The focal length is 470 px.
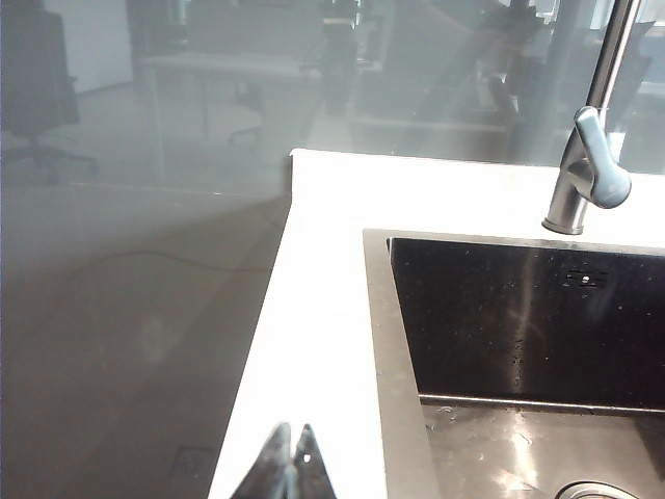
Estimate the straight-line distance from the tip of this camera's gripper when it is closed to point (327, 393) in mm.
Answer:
180

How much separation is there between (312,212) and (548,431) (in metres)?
0.371

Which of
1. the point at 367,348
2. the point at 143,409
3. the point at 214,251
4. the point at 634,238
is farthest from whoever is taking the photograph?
the point at 143,409

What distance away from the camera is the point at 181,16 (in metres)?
0.548

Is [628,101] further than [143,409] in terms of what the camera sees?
No

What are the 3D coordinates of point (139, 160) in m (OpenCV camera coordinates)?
(-0.261, -0.117, 0.613)

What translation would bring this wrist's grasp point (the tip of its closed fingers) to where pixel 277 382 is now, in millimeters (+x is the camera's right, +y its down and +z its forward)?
(-28, 39, 180)

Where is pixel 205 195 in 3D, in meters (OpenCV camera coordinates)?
(-0.183, -0.073, 0.633)

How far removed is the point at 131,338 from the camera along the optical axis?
28.36 inches

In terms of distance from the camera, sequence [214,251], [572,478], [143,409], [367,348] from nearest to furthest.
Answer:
[367,348], [572,478], [214,251], [143,409]

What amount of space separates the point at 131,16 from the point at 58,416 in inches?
24.95

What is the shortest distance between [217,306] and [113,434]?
0.318 m

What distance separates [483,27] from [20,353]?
805mm

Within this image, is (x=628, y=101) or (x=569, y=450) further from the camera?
(x=628, y=101)

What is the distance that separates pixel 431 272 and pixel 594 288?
18.0 cm

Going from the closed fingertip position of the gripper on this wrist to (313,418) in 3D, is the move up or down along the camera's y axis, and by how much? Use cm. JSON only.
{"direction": "down", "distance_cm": 5.1}

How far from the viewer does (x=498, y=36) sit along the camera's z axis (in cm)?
56.0

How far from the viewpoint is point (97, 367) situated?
2.436 ft

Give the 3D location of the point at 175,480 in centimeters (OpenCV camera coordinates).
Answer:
(-29.7, 41.1, 84.8)

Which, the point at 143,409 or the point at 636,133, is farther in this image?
the point at 143,409

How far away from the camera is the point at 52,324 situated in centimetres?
71.1

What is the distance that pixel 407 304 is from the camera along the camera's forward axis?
0.534m

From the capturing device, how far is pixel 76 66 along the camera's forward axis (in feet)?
1.862

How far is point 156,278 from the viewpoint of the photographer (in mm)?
680

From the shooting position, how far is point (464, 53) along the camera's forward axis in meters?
0.568

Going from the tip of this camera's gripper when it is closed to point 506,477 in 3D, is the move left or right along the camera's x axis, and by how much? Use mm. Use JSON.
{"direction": "right", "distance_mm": 175}
